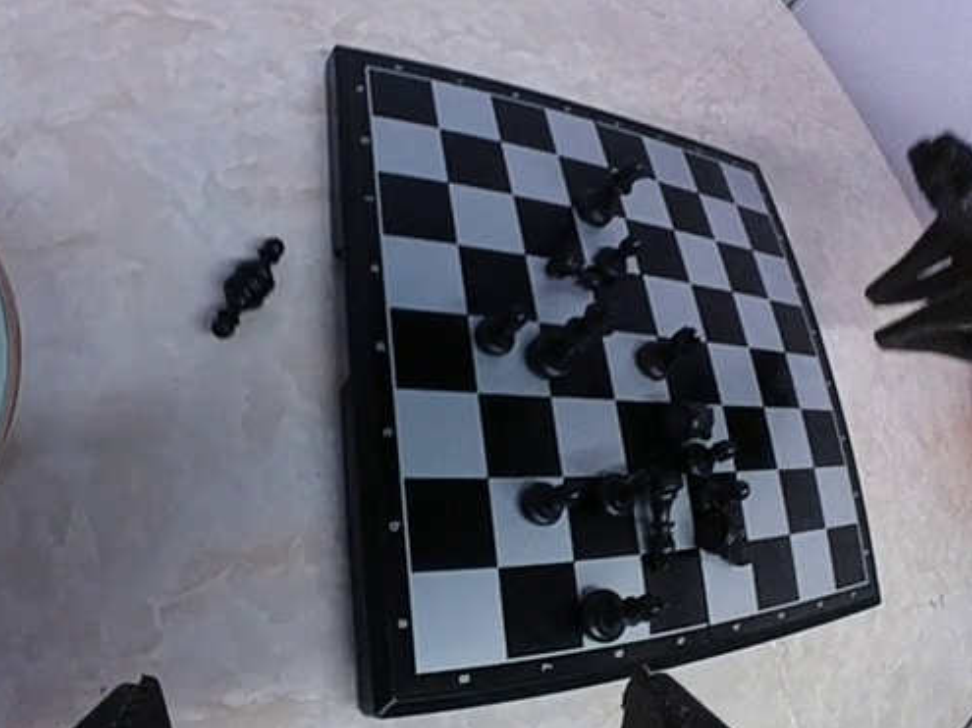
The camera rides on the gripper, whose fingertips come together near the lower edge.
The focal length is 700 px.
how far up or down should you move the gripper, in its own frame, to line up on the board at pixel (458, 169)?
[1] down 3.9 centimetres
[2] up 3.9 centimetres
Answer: 2
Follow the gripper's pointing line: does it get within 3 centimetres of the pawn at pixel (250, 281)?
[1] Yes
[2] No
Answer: 2
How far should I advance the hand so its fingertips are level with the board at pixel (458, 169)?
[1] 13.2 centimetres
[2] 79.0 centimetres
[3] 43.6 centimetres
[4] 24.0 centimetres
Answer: 4
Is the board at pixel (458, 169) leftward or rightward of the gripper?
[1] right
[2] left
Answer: 1
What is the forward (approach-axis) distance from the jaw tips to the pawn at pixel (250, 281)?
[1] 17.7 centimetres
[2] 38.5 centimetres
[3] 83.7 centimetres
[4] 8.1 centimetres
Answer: 1
